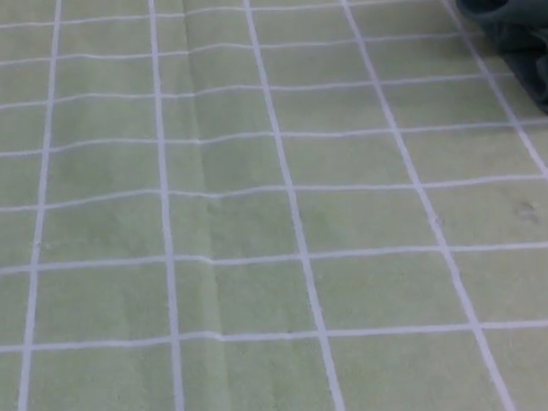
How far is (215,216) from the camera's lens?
0.367m

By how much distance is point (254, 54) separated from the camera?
1.534ft

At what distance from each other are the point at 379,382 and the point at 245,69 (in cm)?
19.6

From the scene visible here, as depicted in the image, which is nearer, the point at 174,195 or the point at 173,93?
the point at 174,195

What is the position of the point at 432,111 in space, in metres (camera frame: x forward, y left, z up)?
(0.428, -0.064, 0.038)

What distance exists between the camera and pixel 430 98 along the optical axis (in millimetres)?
437

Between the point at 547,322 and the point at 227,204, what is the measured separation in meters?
0.118

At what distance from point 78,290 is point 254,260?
0.202 ft

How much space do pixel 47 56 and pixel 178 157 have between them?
109mm

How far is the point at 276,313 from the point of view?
325mm

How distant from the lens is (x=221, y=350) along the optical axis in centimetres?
30.9

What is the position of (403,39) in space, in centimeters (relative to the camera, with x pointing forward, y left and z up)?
(48.1, -5.8, 7.6)

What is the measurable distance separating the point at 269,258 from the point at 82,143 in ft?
0.341

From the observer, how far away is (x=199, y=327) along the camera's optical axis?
0.317 metres

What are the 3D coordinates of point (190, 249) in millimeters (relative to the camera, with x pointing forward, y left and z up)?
(349, 29, -15)

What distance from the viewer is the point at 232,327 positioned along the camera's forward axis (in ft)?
1.044

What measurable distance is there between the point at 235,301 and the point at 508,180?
122 mm

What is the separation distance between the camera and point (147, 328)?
12.45 inches

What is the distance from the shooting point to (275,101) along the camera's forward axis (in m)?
0.433
